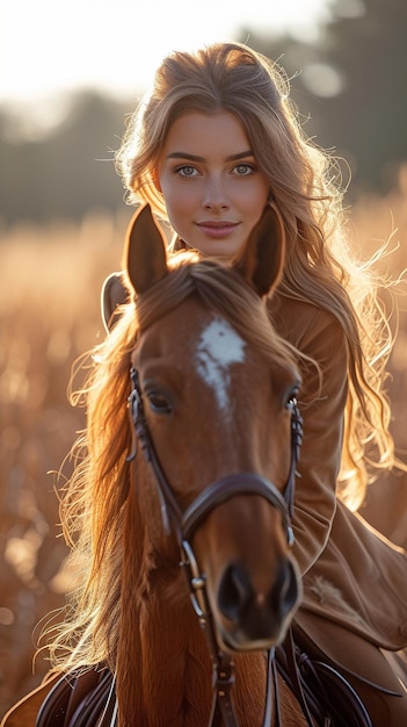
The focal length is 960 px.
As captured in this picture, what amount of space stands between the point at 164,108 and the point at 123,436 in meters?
1.60

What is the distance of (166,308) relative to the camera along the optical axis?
2.57 m

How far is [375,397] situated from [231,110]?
1.25 m

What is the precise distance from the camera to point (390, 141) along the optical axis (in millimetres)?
33250

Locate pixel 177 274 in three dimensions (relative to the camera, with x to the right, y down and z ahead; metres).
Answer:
(-0.07, -0.25, 2.66)

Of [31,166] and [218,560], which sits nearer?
[218,560]

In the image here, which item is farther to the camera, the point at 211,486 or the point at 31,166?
the point at 31,166

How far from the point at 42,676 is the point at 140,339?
5.45m

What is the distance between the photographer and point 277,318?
3334mm

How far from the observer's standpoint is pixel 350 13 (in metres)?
36.3

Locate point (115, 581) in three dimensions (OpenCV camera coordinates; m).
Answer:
(-0.28, 0.69, 3.05)

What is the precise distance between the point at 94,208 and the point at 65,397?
2842cm

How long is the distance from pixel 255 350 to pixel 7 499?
662cm

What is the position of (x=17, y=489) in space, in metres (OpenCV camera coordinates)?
(-1.70, 1.15, 8.79)

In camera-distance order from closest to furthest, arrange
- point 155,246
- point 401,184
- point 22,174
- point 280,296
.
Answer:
point 155,246 < point 280,296 < point 401,184 < point 22,174

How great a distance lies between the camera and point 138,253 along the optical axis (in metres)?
2.71

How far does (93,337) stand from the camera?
1107 centimetres

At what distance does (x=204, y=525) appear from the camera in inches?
91.5

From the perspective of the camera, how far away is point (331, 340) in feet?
10.9

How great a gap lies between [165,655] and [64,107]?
4721cm

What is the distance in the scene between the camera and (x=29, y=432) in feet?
31.9

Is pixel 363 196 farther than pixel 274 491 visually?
Yes

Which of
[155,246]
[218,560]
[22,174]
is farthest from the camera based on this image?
[22,174]
